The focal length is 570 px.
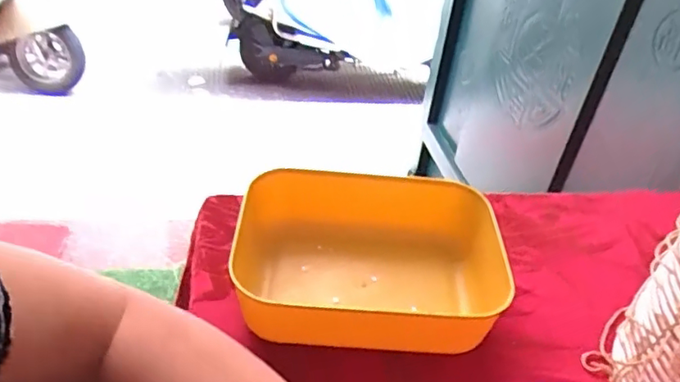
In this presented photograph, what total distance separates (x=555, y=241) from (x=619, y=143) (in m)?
0.314

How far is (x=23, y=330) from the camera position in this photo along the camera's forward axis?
294mm

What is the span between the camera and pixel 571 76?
2.716 ft

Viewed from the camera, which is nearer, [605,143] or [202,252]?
[202,252]

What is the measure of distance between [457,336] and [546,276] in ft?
0.459

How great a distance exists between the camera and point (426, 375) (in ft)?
1.265

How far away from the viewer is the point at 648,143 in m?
0.729

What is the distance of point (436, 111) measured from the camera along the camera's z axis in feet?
4.579

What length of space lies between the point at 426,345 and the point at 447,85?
3.263ft

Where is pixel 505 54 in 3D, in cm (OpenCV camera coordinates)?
(30.2, -25.0, 103.9)

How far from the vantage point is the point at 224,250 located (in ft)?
1.509

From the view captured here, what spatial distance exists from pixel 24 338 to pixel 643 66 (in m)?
0.706

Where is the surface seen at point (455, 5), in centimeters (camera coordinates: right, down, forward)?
(25.1, -40.5, 123.8)

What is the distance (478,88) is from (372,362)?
3.026ft

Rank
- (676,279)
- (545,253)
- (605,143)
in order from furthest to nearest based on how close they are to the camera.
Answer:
(605,143) > (545,253) > (676,279)

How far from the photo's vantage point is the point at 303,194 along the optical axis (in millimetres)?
468

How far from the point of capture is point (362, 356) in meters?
0.392

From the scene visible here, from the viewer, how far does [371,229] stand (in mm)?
477

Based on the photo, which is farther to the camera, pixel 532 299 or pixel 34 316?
pixel 532 299

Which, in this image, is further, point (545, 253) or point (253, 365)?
point (545, 253)

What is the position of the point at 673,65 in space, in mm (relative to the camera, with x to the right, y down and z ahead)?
(385, -145, 653)

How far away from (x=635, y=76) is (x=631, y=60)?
0.022 metres

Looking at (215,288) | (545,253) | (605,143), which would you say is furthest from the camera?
(605,143)
